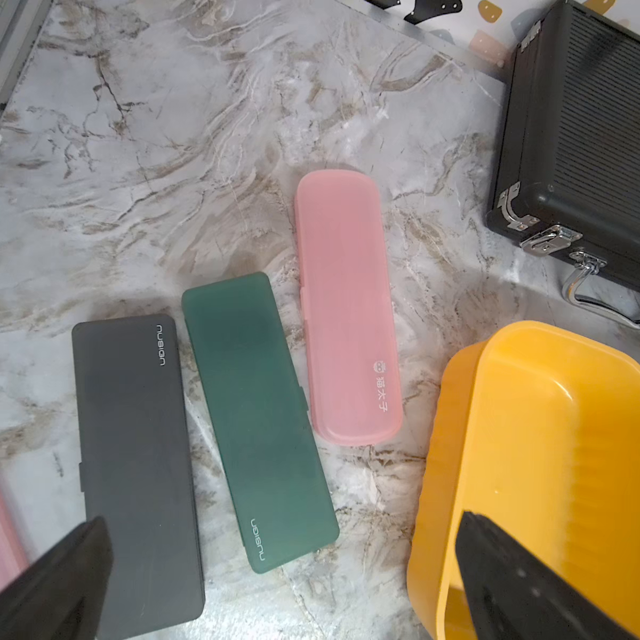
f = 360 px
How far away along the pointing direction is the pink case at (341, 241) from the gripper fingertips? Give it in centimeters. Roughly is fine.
24 cm

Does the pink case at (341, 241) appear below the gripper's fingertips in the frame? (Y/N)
N

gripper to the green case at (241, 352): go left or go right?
Left

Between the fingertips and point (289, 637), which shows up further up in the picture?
The fingertips

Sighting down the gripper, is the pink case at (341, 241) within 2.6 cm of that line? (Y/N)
N

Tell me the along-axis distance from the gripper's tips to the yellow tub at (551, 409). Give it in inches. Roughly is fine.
8 in

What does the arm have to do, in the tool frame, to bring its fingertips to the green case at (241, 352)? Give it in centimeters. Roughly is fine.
3 cm to the left, 5 cm down and 17 cm forward

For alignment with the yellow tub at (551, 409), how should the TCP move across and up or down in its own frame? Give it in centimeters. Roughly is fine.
25 cm to the right and 12 cm down

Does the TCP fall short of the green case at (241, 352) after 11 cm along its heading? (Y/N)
Y

